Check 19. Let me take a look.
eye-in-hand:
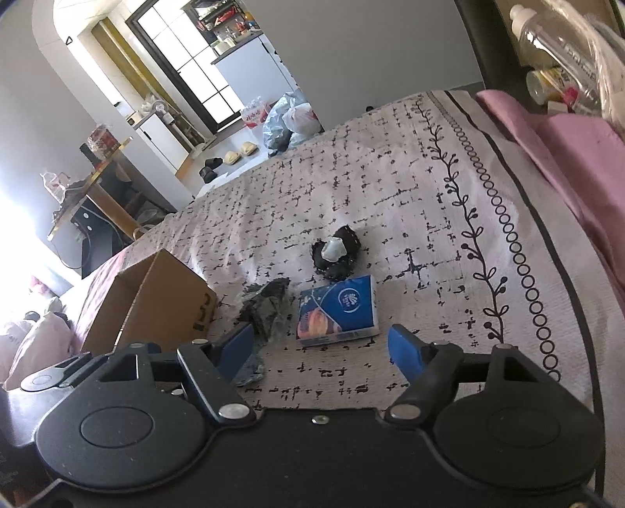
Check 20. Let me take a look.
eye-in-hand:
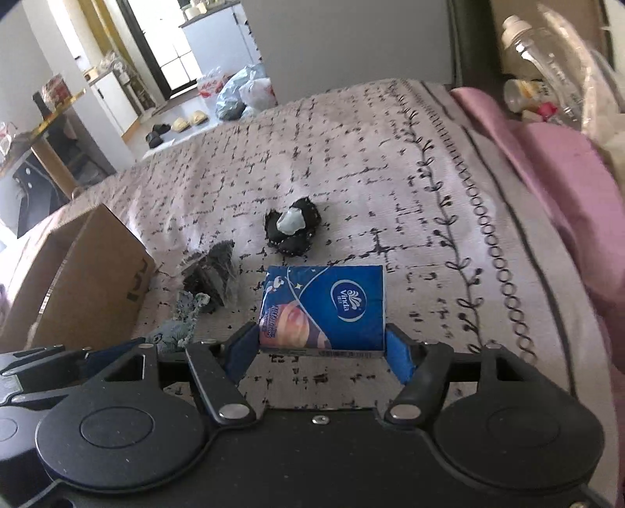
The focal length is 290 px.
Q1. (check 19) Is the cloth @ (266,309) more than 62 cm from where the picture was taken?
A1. no

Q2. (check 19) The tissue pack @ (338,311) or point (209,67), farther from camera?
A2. point (209,67)

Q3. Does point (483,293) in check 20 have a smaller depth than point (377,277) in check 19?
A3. yes

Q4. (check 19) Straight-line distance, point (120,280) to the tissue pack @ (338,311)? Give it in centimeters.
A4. 33.8

